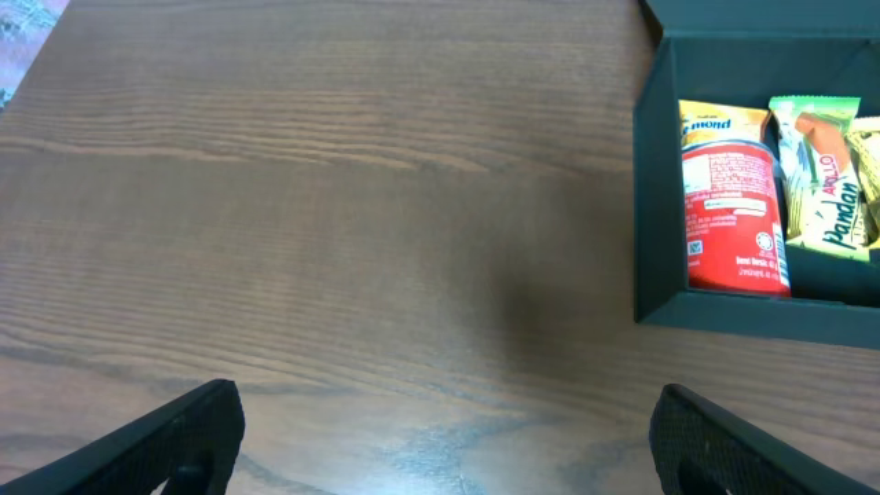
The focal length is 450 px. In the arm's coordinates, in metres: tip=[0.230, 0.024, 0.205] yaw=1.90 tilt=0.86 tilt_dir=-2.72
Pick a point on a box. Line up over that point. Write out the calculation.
Box: pixel (747, 50)
Spot straight below the gripper: (477, 427)
Offset right in the picture ≈ 0.190 m
Offset up in the picture ≈ 0.235 m
Picture right, in the arm's axes = (cos(yaw), sin(yaw)) = (cos(1.90), sin(1.90)) = (-0.323, 0.946)
Picture up, in the arm's axes = (-sin(yaw), cos(yaw)) = (-0.946, -0.323)
Move = offset right * picture right + offset up * picture up = 0.190 * (-0.323, 0.946) + 0.235 * (-0.946, -0.323) = (-0.284, 0.104) m
New position = tip + move = (0.230, 0.024) + (-0.284, 0.104) = (-0.054, 0.128) m
Length of the move = sqrt((-0.284)^2 + 0.104^2) = 0.302 m
Lined up already (within 0.02 m)? 0.302 >= 0.02, so no
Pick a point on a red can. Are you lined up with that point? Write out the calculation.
Red can: pixel (732, 204)
Spot straight below the gripper: (477, 427)
Offset right in the picture ≈ 0.153 m
Offset up in the picture ≈ 0.119 m
Picture right, in the arm's axes = (cos(yaw), sin(yaw)) = (cos(1.90), sin(1.90)) = (-0.323, 0.946)
Picture up, in the arm's axes = (-sin(yaw), cos(yaw)) = (-0.946, -0.323)
Move = offset right * picture right + offset up * picture up = 0.153 * (-0.323, 0.946) + 0.119 * (-0.946, -0.323) = (-0.162, 0.106) m
New position = tip + move = (0.230, 0.024) + (-0.162, 0.106) = (0.068, 0.130) m
Length of the move = sqrt((-0.162)^2 + 0.106^2) = 0.194 m
Lined up (within 0.02 m)? 0.194 >= 0.02, so no
